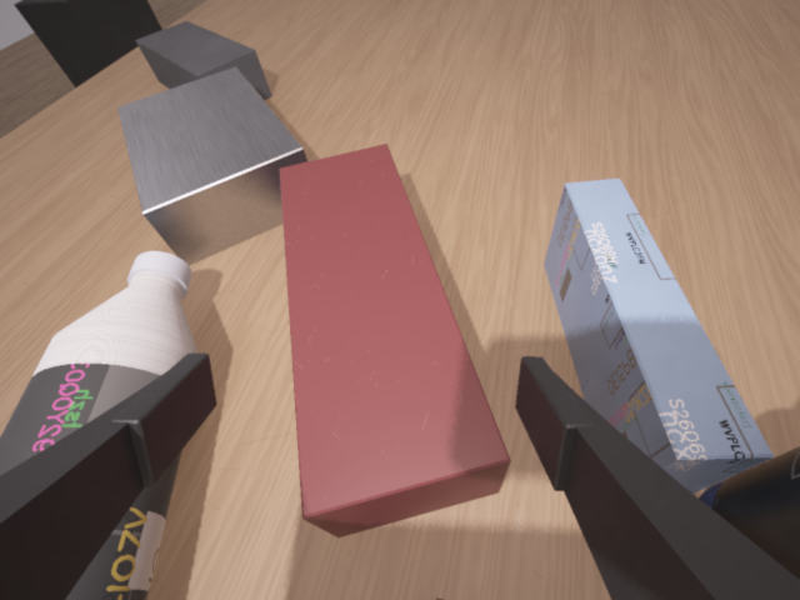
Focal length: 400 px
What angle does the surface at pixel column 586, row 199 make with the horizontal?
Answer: Approximately 0 degrees
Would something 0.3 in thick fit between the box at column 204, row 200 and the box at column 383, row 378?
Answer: Yes
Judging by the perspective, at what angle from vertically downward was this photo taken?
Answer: Approximately 38 degrees
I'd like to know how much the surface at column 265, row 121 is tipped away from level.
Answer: Approximately 0 degrees
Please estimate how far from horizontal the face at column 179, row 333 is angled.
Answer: Approximately 76 degrees
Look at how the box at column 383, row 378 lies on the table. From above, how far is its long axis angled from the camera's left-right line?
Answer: Approximately 77 degrees
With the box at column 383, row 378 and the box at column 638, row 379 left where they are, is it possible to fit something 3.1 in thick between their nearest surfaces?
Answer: No
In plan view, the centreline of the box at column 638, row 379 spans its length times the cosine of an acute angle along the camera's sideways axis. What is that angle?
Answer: Approximately 90 degrees
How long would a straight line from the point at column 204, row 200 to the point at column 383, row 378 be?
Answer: Approximately 7.2 in
